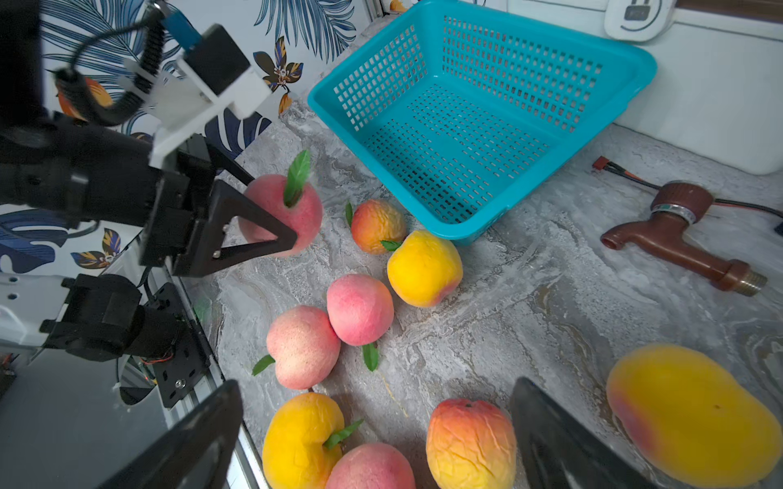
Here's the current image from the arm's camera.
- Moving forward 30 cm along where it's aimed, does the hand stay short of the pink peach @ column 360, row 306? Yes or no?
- No.
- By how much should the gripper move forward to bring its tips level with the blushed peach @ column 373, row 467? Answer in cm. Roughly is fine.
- 6 cm.
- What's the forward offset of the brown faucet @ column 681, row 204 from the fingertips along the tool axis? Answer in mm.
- 183 mm.
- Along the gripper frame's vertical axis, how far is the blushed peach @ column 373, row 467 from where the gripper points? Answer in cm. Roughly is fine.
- 16 cm down.
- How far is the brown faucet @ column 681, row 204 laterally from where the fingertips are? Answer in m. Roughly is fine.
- 0.28 m to the right.
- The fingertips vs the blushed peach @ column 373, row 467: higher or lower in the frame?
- Higher.
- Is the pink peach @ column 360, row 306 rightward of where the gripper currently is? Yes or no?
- No.
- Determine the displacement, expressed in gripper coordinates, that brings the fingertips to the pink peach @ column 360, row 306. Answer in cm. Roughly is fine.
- 2 cm to the left, 9 cm down and 16 cm forward.
